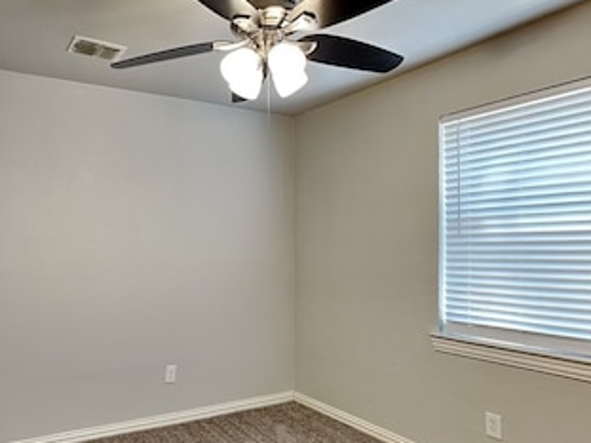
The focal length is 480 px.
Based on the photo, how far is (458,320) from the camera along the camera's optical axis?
3019 mm

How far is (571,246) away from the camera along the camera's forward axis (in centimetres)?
258

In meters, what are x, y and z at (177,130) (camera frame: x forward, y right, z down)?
(3.44, -0.88, -0.65)

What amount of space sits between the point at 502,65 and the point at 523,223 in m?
0.83

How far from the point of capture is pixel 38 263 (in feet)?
9.00

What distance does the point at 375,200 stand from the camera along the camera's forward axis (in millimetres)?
3483

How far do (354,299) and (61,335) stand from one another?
2.05 metres

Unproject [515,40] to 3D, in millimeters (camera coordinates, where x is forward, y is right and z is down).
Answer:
(2830, 1050, -890)

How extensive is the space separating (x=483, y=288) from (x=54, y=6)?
8.63ft

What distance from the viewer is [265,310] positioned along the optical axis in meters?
3.87

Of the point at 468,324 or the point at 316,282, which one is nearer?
the point at 468,324

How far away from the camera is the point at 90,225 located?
9.74 feet

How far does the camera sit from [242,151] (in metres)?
3.81

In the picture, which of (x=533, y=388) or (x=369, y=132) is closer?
(x=533, y=388)

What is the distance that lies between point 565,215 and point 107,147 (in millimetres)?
2574

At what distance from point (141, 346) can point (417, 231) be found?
6.44ft

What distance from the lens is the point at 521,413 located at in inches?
105

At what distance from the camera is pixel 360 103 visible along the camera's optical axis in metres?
3.63

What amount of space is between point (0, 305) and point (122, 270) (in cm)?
81

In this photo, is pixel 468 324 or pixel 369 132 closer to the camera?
pixel 468 324

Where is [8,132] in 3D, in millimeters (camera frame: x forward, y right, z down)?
(2668, -1752, -551)
